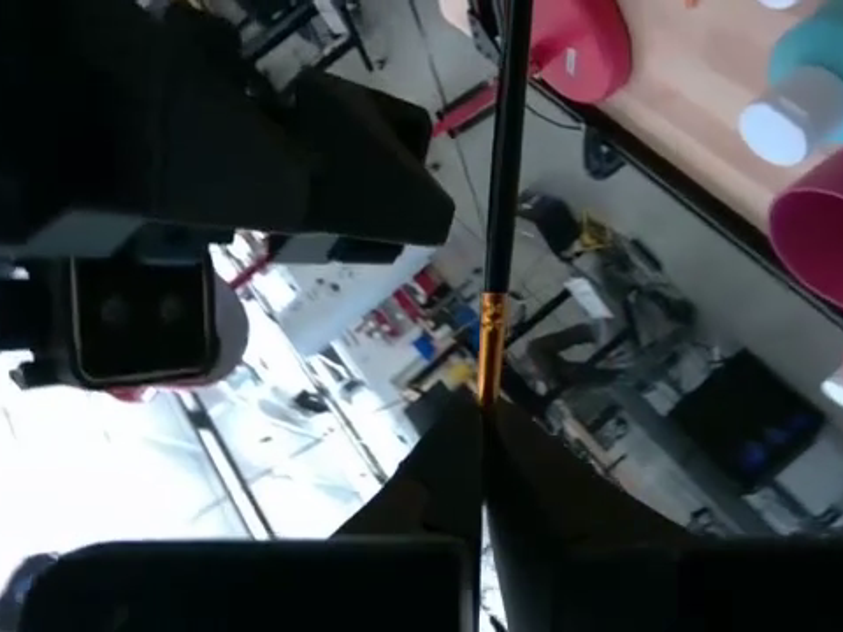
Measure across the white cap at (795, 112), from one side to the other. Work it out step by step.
True span ≈ 2.4 cm
Edge pixels: (771, 88), (823, 141)
Span in the image = √((823 - 771)² + (141 - 88)²) = 74 px
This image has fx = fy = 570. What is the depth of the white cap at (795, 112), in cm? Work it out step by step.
Distance from the camera = focal length · true span / span in the image = 570 · 2.4 / 74 = 18.5 cm
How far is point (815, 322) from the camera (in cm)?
207.6
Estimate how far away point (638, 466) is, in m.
2.993
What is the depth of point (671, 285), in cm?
286.5
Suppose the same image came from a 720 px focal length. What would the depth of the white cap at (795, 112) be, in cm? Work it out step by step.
Distance from the camera = focal length · true span / span in the image = 720 · 2.4 / 74 = 23.4 cm
